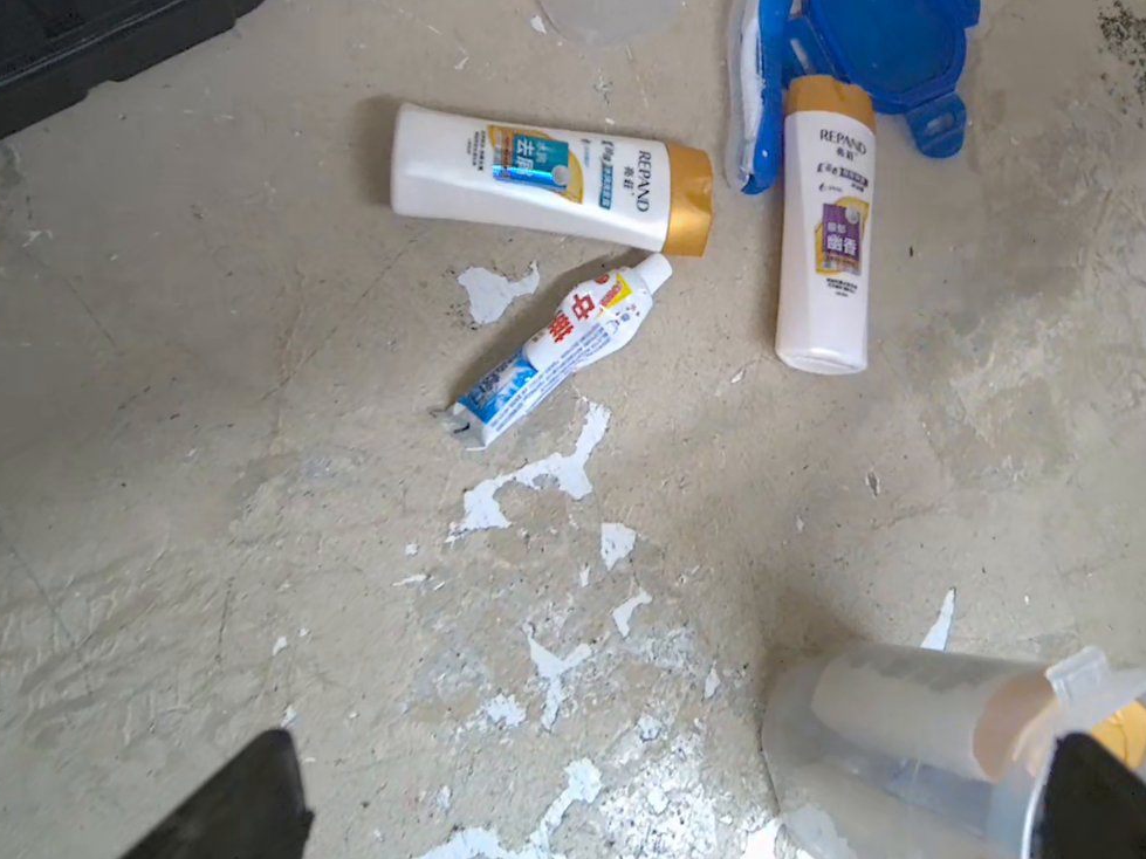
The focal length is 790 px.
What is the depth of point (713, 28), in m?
0.353
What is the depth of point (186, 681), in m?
0.236
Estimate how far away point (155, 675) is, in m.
0.234
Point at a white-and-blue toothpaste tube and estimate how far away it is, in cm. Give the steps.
Location: (605, 308)
Edge pixels: (449, 426), (670, 264)
Span in pixels = √((670 − 449)² + (426 − 264)²) = 274 px
Actual span ≈ 9.8 cm
Distance = focal length × actual span / span in pixels = 790 × 9.8 / 274 = 28.3 cm
